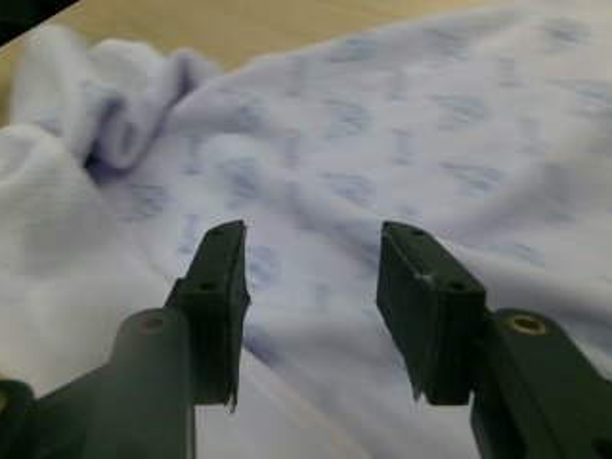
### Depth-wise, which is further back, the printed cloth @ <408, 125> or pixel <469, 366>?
the printed cloth @ <408, 125>

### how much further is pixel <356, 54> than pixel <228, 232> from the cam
My estimate is 18.5 cm.

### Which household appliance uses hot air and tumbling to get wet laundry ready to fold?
A tumble dryer

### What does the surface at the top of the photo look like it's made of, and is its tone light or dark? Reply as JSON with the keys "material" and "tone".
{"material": "wood", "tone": "light"}

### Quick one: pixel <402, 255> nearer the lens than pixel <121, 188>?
Yes.

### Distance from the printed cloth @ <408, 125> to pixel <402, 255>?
approx 16.3 cm

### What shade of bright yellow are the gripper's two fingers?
They're not yellow; they're black.

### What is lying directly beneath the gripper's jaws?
A cloth

